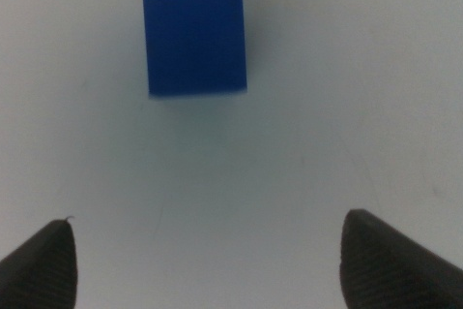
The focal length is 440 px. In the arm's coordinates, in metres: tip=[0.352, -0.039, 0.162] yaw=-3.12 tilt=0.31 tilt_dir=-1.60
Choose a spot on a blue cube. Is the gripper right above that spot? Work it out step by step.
Blue cube: pixel (194, 40)
Spot straight below the gripper: (200, 163)
Gap right in the picture: about -0.001 m
Gap up in the picture: about 0.068 m
Picture right, in the arm's axes = (cos(yaw), sin(yaw)) = (cos(-3.12), sin(-3.12)) = (-1.000, -0.022)
Picture up, in the arm's axes = (-sin(yaw), cos(yaw)) = (0.022, -1.000)
Move = gap right * picture right + gap up * picture up = -0.001 * (-1.000, -0.022) + 0.068 * (0.022, -1.000) = (0.002, -0.068) m
New position = tip + move = (0.352, -0.039) + (0.002, -0.068) = (0.354, -0.107) m
Length of the move = sqrt(0.002^2 + (-0.068)^2) = 0.068 m
Lined up (within 0.02 m)? 0.068 >= 0.02, so no
